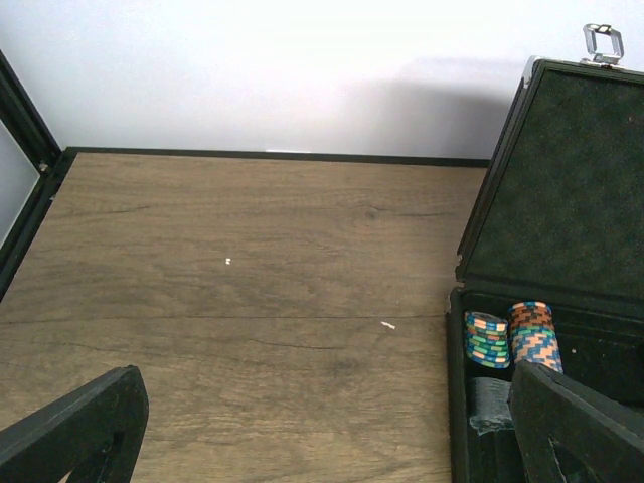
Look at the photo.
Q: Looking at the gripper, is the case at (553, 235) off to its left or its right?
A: Right.
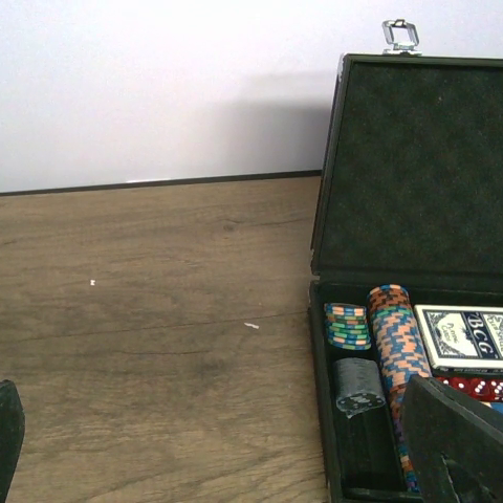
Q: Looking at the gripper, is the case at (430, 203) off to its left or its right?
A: Right.
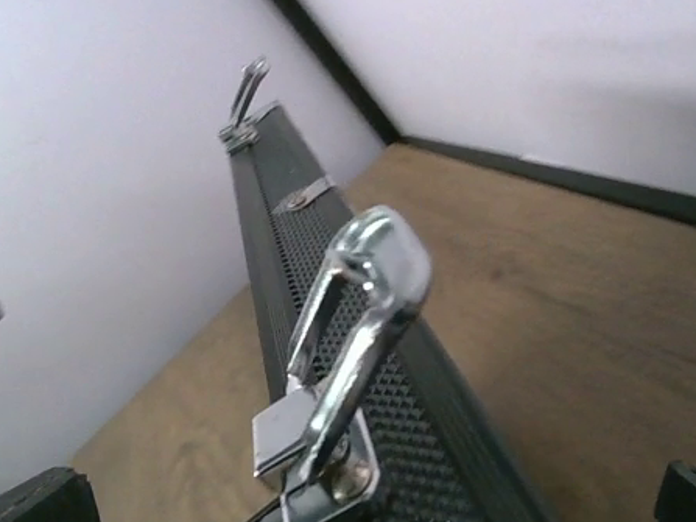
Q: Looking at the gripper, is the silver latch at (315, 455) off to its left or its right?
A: Left.
